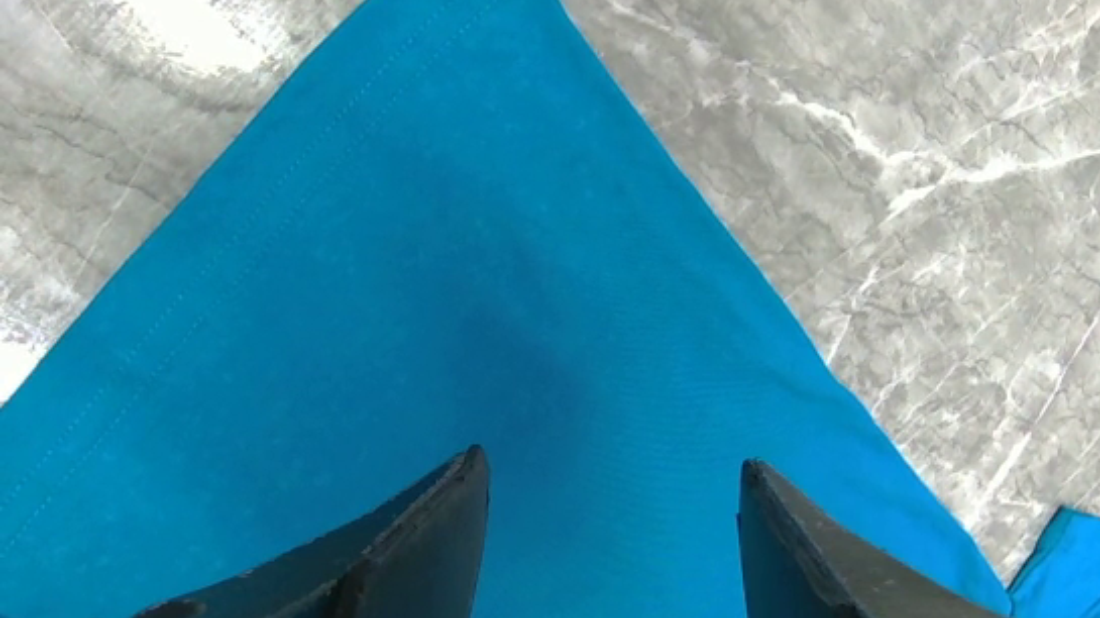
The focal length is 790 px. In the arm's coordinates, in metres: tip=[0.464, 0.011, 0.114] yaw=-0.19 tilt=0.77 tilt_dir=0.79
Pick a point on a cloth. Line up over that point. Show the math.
Cloth: pixel (447, 253)
Spot straight below the gripper: (468, 362)
Error right in the picture ≈ -0.005 m
Error up in the picture ≈ 0.032 m
Picture right, in the arm's axes = (cos(yaw), sin(yaw)) = (cos(-0.19), sin(-0.19)) = (0.982, -0.189)
Picture up, in the arm's axes = (-sin(yaw), cos(yaw)) = (0.189, 0.982)
Move = error right × picture right + error up × picture up = -0.005 × (0.982, -0.189) + 0.032 × (0.189, 0.982) = (0.001, 0.032) m
New position = tip + move = (0.464, 0.011) + (0.001, 0.032) = (0.465, 0.043) m
Length of the move = √(0.001² + 0.032²) = 0.032 m
Lined up before moving (within 0.02 m)? 0.032 ≥ 0.02, so no
